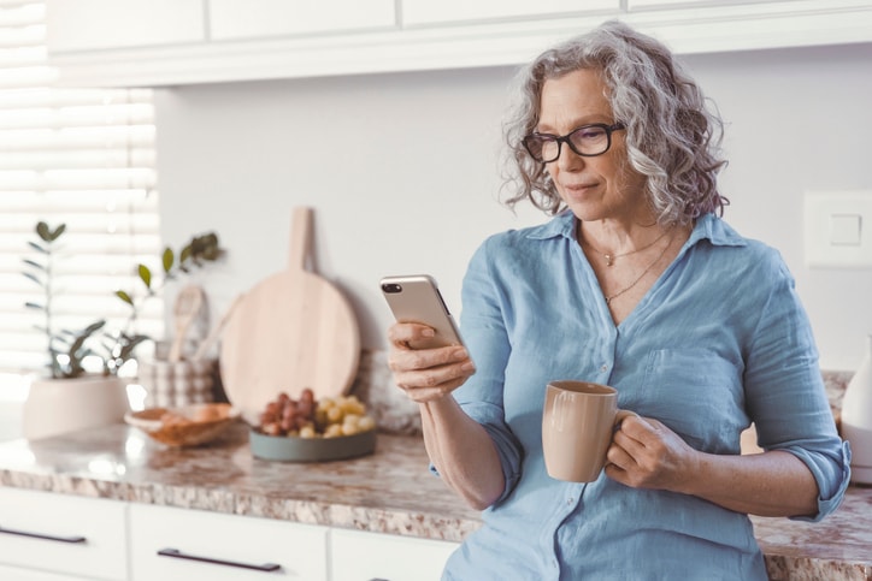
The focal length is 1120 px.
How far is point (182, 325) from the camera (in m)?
2.47
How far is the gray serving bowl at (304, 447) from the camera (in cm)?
203.3
